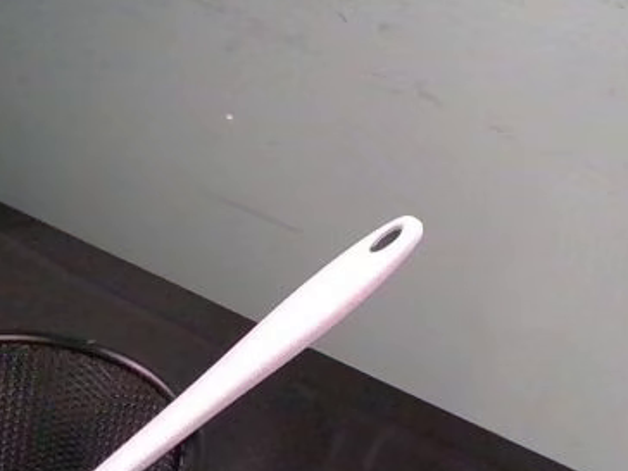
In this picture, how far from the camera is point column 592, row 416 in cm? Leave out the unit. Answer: 70.8
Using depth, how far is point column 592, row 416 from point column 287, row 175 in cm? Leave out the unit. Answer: 42.0
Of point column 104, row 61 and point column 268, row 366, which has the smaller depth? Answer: point column 268, row 366
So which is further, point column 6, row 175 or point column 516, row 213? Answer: point column 6, row 175
